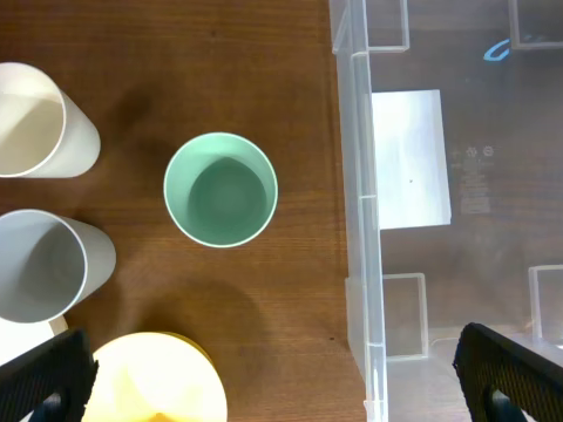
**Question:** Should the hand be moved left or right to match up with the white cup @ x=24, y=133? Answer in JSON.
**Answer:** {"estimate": "left"}

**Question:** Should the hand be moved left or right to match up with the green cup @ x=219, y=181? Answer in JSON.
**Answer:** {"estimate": "left"}

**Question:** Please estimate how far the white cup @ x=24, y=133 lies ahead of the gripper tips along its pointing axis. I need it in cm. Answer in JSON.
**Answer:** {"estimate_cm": 24}

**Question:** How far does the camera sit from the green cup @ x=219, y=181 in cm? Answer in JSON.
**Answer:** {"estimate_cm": 33}

